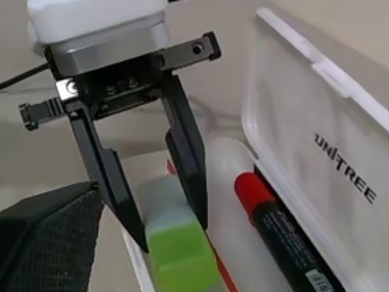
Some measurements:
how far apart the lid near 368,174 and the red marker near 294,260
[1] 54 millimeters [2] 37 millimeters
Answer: [1] 54 millimeters
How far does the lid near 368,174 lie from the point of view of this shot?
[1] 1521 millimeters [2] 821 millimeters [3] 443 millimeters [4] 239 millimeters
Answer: [4] 239 millimeters
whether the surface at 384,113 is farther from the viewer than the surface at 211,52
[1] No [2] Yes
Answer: [1] No
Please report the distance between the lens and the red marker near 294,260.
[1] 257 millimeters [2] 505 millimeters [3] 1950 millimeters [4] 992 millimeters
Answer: [1] 257 millimeters
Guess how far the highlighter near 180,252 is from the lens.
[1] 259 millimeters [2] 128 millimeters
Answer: [1] 259 millimeters
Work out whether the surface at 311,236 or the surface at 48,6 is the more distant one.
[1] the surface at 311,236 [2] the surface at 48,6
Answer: [1] the surface at 311,236
